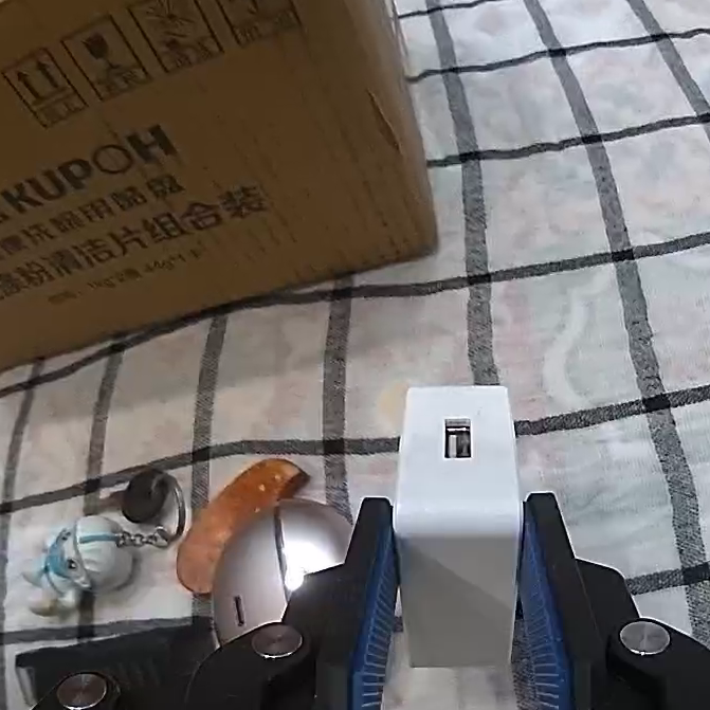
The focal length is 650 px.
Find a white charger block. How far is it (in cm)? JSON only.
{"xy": [458, 486], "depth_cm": 11.0}
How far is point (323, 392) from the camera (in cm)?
22.0
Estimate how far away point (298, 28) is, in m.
0.143
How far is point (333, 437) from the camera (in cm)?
21.2
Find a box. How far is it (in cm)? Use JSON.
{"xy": [141, 104], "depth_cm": 15.1}
